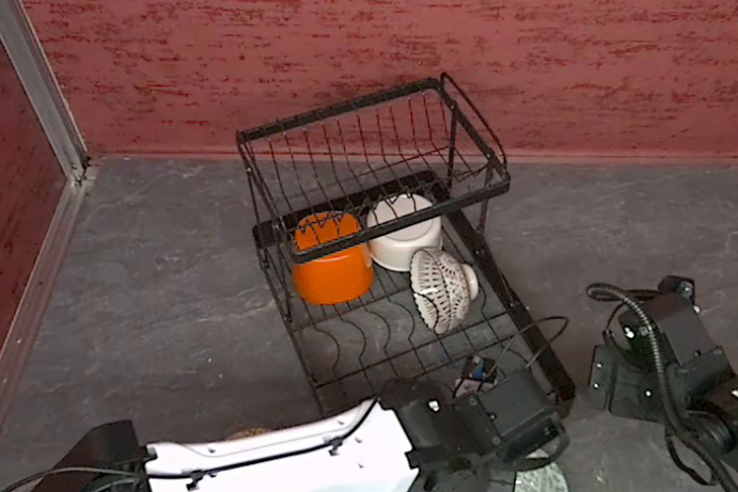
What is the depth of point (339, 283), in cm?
102.6
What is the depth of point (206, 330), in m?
1.039
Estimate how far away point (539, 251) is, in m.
1.131
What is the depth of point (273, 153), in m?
0.910
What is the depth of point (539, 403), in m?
0.613
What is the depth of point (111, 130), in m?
1.244
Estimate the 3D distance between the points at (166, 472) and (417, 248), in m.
0.605
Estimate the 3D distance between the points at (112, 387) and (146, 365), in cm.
4.9
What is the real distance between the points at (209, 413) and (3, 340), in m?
0.337
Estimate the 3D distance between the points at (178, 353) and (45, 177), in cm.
40.5
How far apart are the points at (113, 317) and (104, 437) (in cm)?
62.7
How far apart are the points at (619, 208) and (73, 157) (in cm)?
86.8
